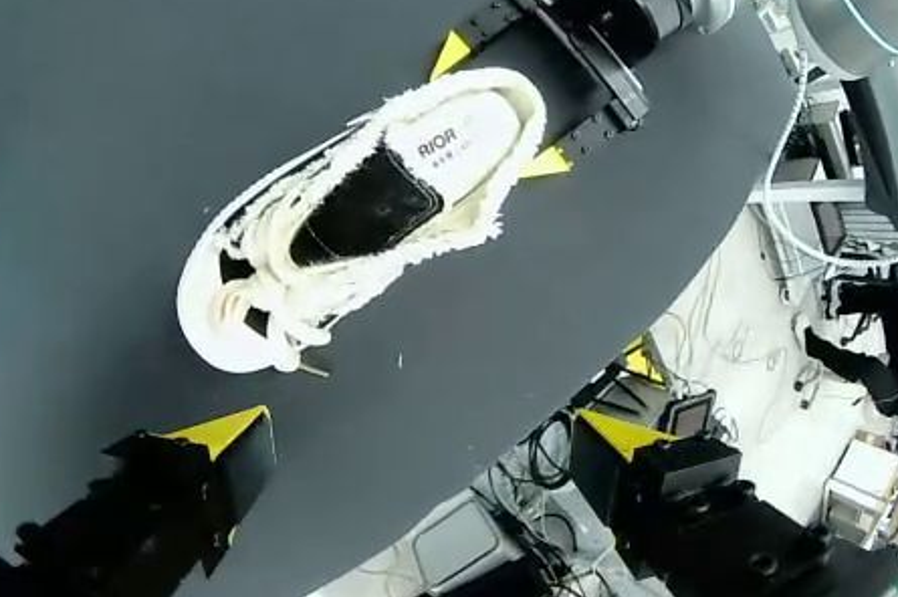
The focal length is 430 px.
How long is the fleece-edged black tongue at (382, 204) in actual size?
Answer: 5.7 cm.
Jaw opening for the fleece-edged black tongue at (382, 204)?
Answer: 3.6 cm.
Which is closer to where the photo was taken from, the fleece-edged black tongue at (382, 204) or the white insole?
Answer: The fleece-edged black tongue.
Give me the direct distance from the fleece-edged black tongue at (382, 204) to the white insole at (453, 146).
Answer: 9.4 cm.
